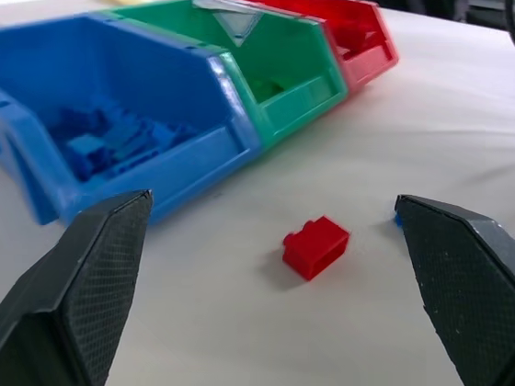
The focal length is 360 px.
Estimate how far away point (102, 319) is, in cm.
6.9
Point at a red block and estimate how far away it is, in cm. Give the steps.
Pixel: (315, 247)
Edge pixels: (289, 265), (338, 225)
Apparent size = sqrt((338 - 289)^2 + (265 - 225)^2) = 63 px
True size ≈ 3.6 cm
Depth = focal length * true size / apparent size = 360 * 3.6 / 63 = 20.6 cm
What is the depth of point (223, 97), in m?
0.228
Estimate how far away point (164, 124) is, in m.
0.279
